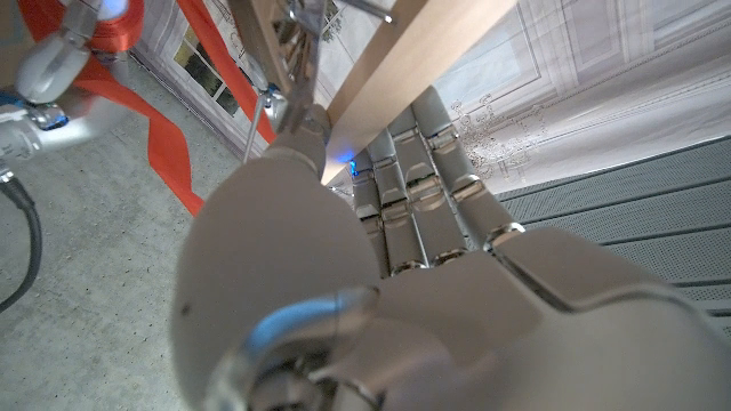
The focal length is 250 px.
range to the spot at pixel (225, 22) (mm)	590
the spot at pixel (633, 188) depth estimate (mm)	547
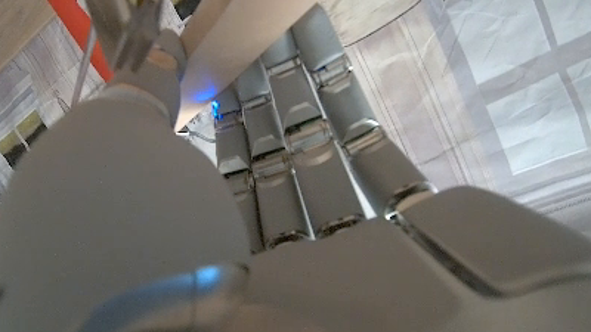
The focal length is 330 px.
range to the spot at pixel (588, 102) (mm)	525
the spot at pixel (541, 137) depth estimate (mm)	546
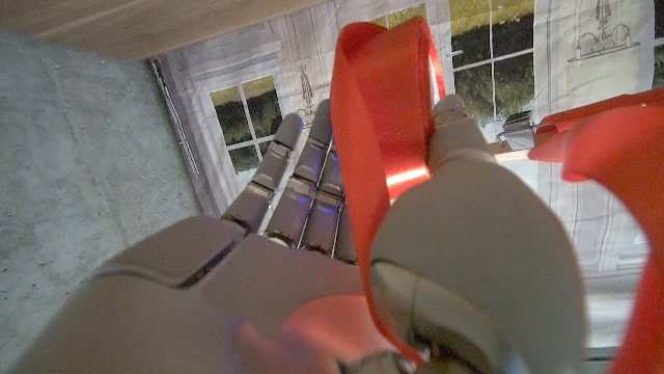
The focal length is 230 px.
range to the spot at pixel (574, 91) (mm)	458
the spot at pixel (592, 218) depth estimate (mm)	510
